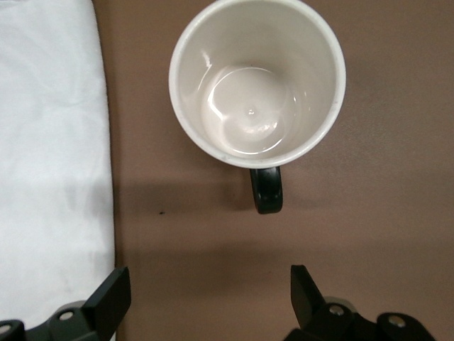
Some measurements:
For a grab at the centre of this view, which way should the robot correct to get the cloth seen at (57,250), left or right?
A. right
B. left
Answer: B
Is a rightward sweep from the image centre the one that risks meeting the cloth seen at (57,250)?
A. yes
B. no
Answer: B
